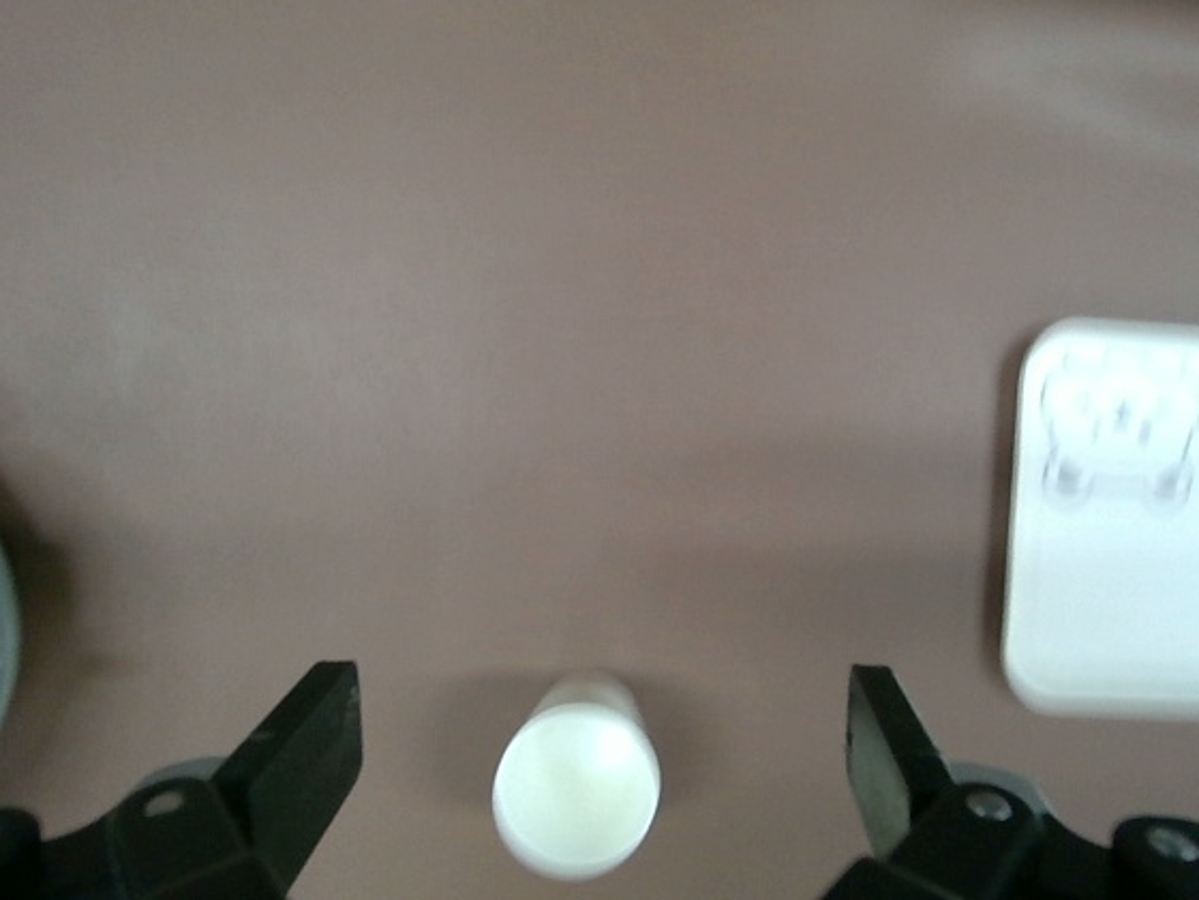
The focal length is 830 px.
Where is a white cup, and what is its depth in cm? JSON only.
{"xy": [574, 791], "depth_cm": 40.5}
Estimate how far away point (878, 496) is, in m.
0.485
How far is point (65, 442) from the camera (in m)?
0.452
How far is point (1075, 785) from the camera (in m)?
0.492
